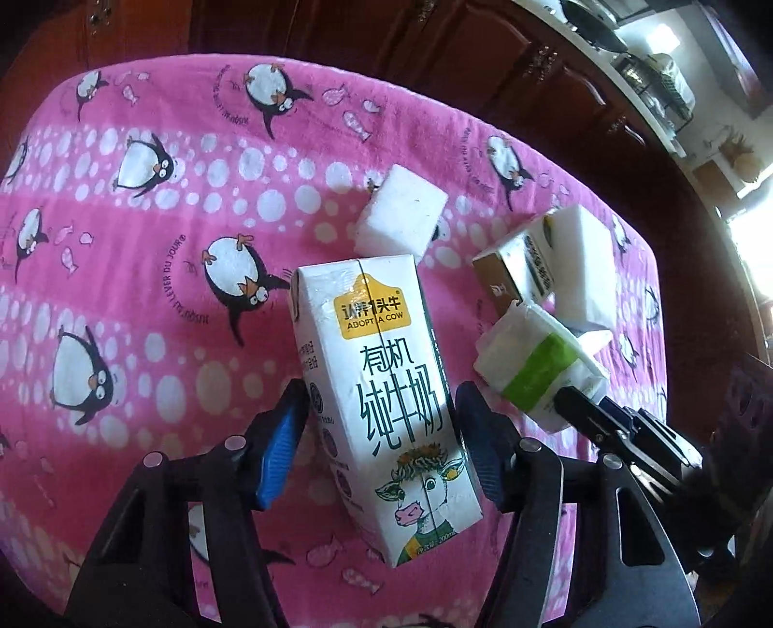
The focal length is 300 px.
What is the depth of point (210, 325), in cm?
13.2
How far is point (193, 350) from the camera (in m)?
0.124
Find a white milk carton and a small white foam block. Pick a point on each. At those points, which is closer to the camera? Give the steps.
White milk carton: pixel (374, 378), depth ≈ 10.0 cm
Small white foam block: pixel (398, 221), depth ≈ 15.7 cm
Depths: 10.0 < 15.7
Closer: white milk carton
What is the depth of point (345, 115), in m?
0.175
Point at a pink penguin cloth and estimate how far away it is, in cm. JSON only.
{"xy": [164, 192], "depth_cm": 14.3}
